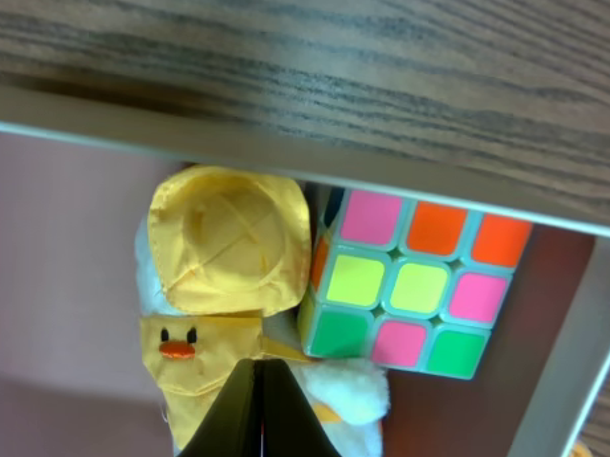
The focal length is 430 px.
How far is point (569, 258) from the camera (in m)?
0.11
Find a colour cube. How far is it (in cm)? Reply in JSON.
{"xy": [415, 260], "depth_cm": 12.4}
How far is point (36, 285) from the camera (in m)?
0.18
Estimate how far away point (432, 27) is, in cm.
15.9
